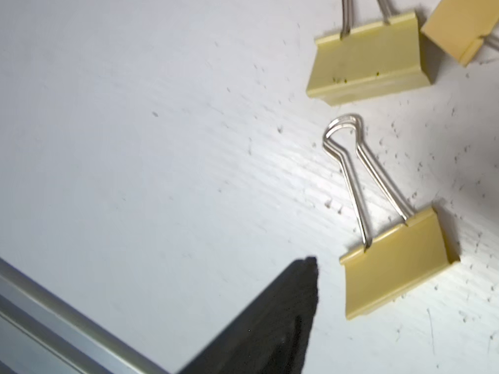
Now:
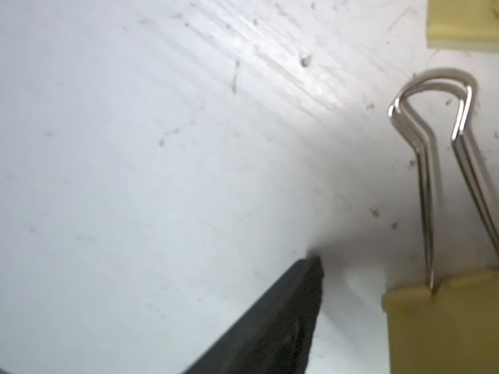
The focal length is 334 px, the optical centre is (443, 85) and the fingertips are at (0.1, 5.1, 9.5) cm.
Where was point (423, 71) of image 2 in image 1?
[334, 119]
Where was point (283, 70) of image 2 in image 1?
[271, 137]
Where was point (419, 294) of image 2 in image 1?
[359, 250]
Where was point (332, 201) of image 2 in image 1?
[304, 203]
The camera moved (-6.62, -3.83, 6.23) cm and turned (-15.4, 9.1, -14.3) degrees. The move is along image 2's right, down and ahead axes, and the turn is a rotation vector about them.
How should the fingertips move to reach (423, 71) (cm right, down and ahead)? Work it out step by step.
Same point in image 1: (334, 119)
Lens distortion: small
Without the rotation = (334, 119) rotated by (15.4, -9.1, 14.3) degrees = (275, -9)
Parallax in x = 275 - 423 = -148 px
Pixels from centre = 275 - 443 = -168 px
Depth = (focal length · move right - pixels from centre · move ahead) / parallax = (334 · (-6.62) - (-168) · 6.23) / (-148) = (-2211.08 - (-1046.64)) / (-148) = -1164.44 / (-148) = 7.9 cm
Right of the camera = (x - centre x) · depth / focal length = (423 - 443) · 7.9 / 334 = -0.5 cm
Down from the camera = (y - centre y) · depth / focal length = (71 - 85) · 7.9 / 334 = -0.3 cm
Offset = (right, down, depth) - fingertips = (-0.5, -0.3, 7.9) - (0.1, 5.1, 9.5) = (-0.6, -5.4, -1.6) cm
Would closing now pinch that exact spot? no
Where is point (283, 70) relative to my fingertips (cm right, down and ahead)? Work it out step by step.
Same point in image 1: (271, 137)
Lens distortion: small
Without the rotation = (271, 137) rotated by (15.4, -9.1, 14.3) degrees = (198, -9)
Parallax in x = 198 - 283 = -85 px
Pixels from centre = 198 - 443 = -245 px
Depth = (focal length · move right - pixels from centre · move ahead) / parallax = (334 · (-6.62) - (-245) · 6.23) / (-85) = (-2211.08 - (-1526.35)) / (-85) = -684.73 / (-85) = 8.1 cm
Right of the camera = (x - centre x) · depth / focal length = (283 - 443) · 8.1 / 334 = -3.9 cm
Down from the camera = (y - centre y) · depth / focal length = (70 - 85) · 8.1 / 334 = -0.4 cm
Offset = (right, down, depth) - fingertips = (-3.9, -0.4, 8.1) - (0.1, 5.1, 9.5) = (-4.0, -5.5, -1.4) cm
Would closing now pinch that exact spot? no
